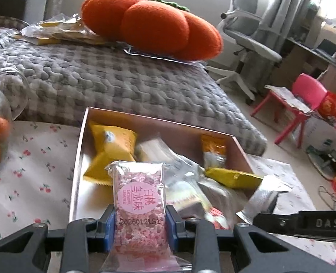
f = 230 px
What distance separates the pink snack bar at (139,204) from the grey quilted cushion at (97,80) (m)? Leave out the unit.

0.267

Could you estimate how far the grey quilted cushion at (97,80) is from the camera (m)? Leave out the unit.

0.345

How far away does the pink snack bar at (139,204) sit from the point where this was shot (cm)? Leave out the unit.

13.6

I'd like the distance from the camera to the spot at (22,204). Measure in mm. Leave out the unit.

201

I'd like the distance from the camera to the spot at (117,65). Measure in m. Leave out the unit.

0.399

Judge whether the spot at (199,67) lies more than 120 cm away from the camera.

No

